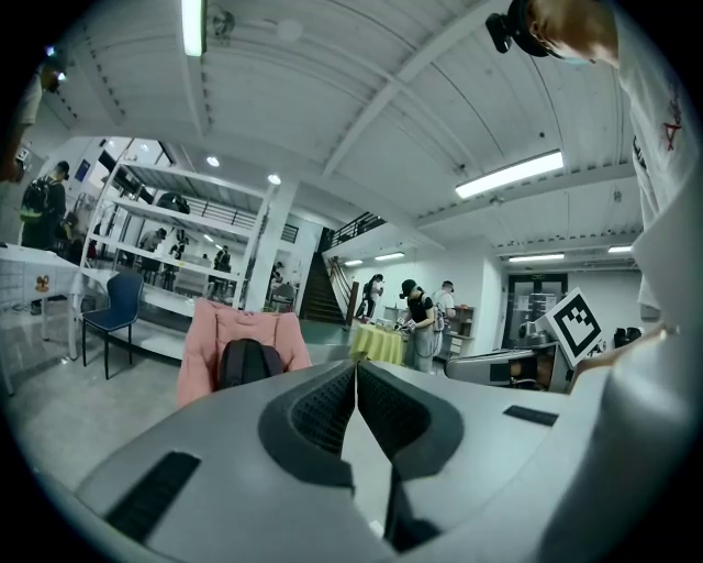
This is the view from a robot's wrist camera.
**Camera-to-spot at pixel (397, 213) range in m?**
Roughly 2.99 m from the viewpoint.

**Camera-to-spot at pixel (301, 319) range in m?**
Roughly 4.04 m from the viewpoint.

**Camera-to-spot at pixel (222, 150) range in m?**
Roughly 1.58 m from the viewpoint.

